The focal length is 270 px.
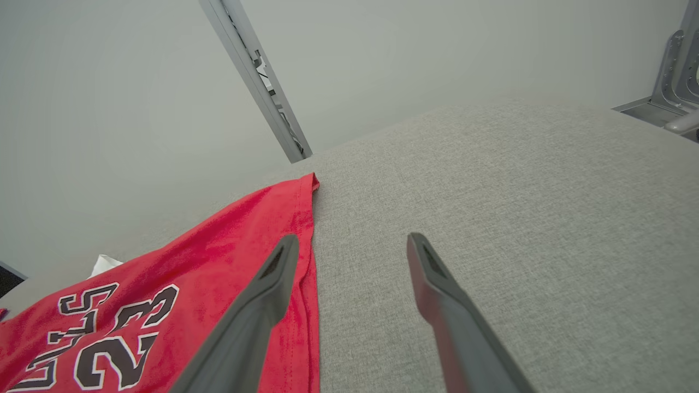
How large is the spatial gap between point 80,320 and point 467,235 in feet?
1.175

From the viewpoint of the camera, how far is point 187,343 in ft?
0.616

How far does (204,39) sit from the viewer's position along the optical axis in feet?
1.734

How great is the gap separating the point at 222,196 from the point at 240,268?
0.218 m

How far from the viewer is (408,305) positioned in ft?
0.559

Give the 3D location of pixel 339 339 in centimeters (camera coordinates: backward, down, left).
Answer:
(-16.9, 7.7, 0.6)

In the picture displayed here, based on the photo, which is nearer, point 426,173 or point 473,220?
point 473,220

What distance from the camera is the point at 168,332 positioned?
0.202 m

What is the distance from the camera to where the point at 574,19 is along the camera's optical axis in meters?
0.558

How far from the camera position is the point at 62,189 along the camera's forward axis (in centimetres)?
67.2

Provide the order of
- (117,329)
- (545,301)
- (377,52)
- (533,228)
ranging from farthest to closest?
1. (377,52)
2. (117,329)
3. (533,228)
4. (545,301)

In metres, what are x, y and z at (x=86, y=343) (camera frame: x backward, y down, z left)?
(-0.222, 0.108, 0.227)

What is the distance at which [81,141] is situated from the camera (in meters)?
0.610

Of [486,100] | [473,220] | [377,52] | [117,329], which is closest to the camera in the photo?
[473,220]

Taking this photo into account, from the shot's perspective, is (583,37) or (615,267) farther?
(583,37)

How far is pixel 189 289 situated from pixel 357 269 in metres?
0.151

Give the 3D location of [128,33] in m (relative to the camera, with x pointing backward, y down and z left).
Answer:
(-0.504, -0.363, 0.432)

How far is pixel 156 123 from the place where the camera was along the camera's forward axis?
0.611m

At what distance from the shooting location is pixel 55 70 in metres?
0.520

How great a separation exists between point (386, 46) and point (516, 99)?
34.3 cm

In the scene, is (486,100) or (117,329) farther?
(486,100)

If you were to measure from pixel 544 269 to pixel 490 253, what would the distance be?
3.1cm

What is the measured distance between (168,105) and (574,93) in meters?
0.977
